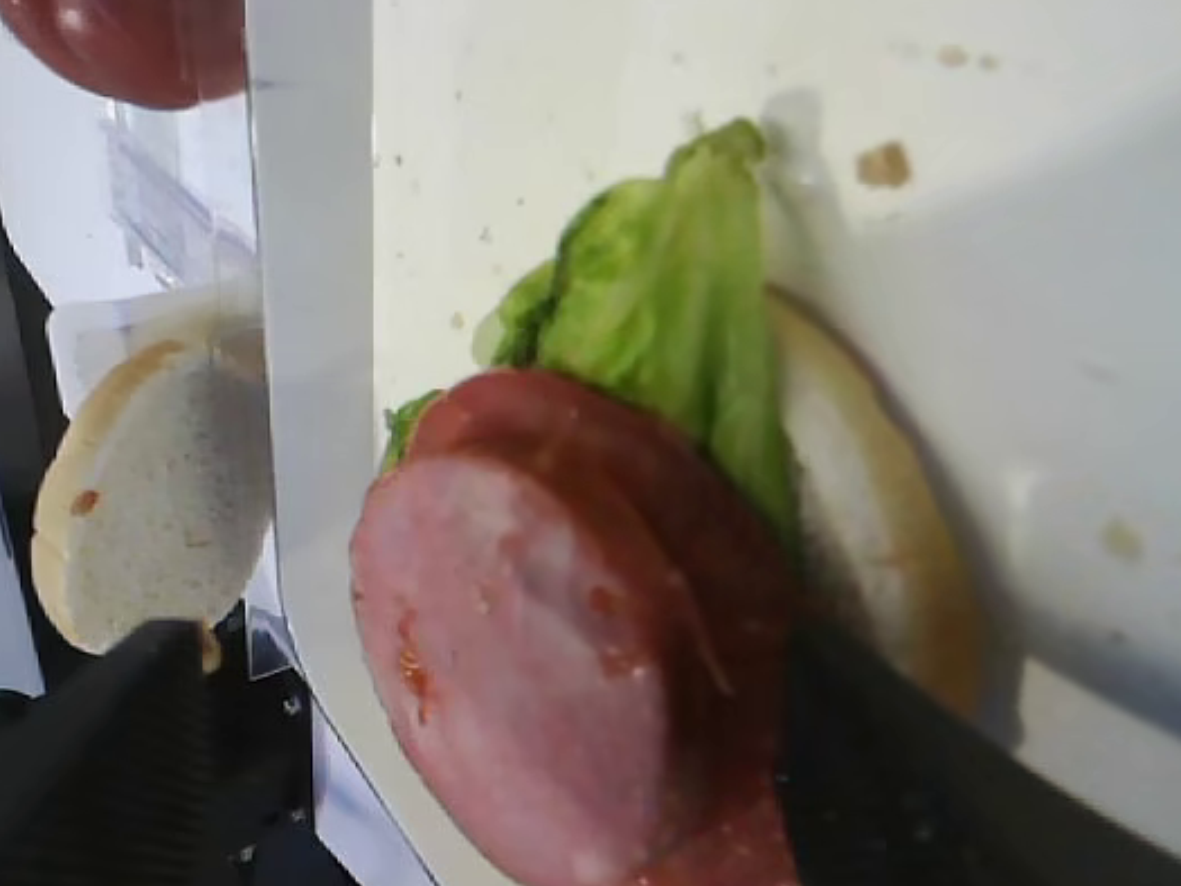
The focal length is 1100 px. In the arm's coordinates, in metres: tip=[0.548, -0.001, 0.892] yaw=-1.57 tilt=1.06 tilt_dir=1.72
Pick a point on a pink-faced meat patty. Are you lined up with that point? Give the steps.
Pink-faced meat patty: pixel (523, 684)
Going straight down, the gripper lands at: (606, 660)
Offset right in the image: about -0.012 m
Offset up in the image: about -0.012 m
Image right, in the arm's axes = (cos(yaw), sin(yaw)) = (cos(-1.57), sin(-1.57)) = (0.001, -1.000)
Image up, in the arm's axes = (-sin(yaw), cos(yaw)) = (1.000, 0.001)
Move = offset right * image right + offset up * image up = -0.012 * (0.001, -1.000) + (-0.012) * (1.000, 0.001) = (-0.012, 0.012) m
New position = tip + move = (0.548, -0.001) + (-0.012, 0.012) = (0.536, 0.011) m
Distance to move = sqrt((-0.012)^2 + 0.012^2) = 0.017 m
Lined up (within 0.02 m)? 0.017 < 0.02, so yes
